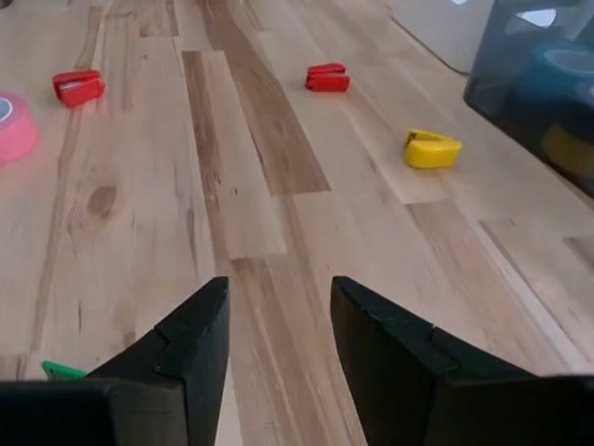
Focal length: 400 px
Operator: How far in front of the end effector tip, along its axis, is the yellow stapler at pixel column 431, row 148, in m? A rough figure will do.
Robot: That'd be 0.20 meters.
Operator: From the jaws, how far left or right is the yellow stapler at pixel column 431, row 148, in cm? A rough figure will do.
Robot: Estimate: 12 centimeters to the right.
